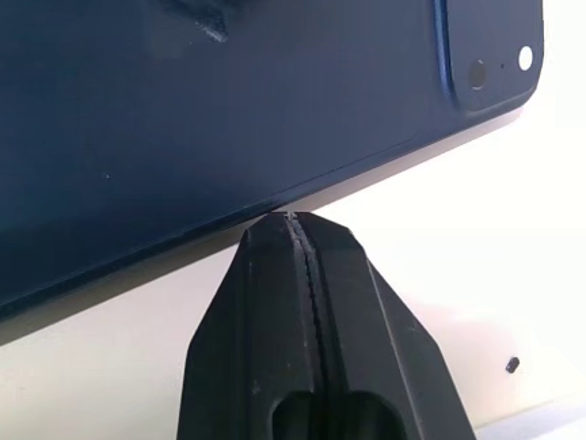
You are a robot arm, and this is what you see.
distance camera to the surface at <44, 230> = 83 millimetres
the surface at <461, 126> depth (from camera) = 149 millimetres
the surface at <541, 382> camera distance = 146 millimetres
